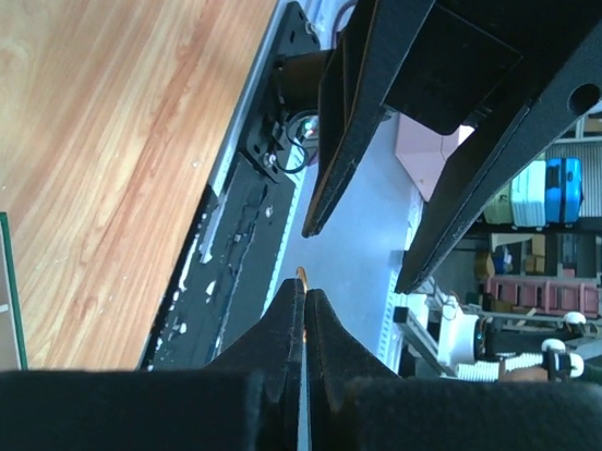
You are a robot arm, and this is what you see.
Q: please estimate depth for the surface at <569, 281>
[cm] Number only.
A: 432.8
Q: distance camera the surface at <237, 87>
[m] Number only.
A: 0.437
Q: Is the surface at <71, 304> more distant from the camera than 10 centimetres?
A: Yes.
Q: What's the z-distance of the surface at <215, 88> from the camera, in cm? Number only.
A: 41.0
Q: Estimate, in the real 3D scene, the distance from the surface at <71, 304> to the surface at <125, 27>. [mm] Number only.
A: 191
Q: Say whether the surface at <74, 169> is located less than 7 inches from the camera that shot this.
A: No.
